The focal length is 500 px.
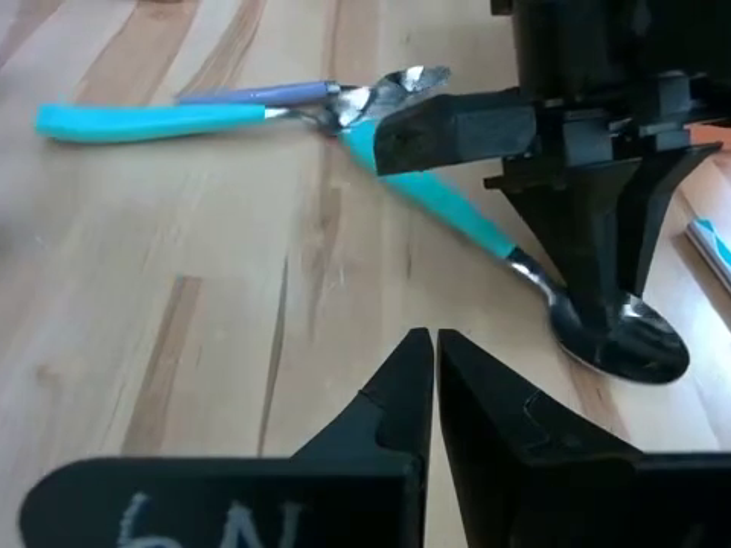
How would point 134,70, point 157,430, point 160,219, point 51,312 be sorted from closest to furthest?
1. point 157,430
2. point 51,312
3. point 160,219
4. point 134,70

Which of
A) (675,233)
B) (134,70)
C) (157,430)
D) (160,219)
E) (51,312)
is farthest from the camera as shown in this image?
(134,70)

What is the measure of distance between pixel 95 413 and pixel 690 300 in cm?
25.9

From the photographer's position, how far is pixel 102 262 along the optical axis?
0.213 m

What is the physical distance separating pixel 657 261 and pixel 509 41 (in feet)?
0.759

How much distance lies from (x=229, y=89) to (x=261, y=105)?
0.036m

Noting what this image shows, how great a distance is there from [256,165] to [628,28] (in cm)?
18.0

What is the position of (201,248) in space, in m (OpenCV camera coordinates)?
(-0.072, -0.011, 0.223)

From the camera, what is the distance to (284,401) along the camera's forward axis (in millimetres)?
182

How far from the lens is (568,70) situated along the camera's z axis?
16.7 cm

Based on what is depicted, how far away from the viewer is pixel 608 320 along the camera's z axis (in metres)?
0.198

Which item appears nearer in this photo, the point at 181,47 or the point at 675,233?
the point at 675,233

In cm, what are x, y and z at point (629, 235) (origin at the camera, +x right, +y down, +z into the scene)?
(11.3, -1.7, 20.5)

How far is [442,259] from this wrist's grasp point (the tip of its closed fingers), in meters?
0.128

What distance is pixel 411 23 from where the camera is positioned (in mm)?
390

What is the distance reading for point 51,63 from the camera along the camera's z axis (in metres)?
0.302

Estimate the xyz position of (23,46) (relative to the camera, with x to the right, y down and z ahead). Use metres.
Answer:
(-0.207, -0.138, 0.309)

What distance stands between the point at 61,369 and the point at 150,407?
0.036 m

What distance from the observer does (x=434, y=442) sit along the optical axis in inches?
6.93

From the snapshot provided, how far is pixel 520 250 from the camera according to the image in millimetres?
229

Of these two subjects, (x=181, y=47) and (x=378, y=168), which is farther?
(x=181, y=47)

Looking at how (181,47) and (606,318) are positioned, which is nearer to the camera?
(606,318)

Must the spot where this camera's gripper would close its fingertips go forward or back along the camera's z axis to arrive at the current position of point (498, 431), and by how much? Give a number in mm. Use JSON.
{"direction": "back", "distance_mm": 42}

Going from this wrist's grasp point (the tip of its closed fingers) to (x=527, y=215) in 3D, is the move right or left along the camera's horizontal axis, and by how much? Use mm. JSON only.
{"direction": "right", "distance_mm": 52}

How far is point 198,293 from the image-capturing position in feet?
0.683

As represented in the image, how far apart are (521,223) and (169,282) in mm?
170

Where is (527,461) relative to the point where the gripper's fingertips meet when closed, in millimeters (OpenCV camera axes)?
(2, 5, -51)
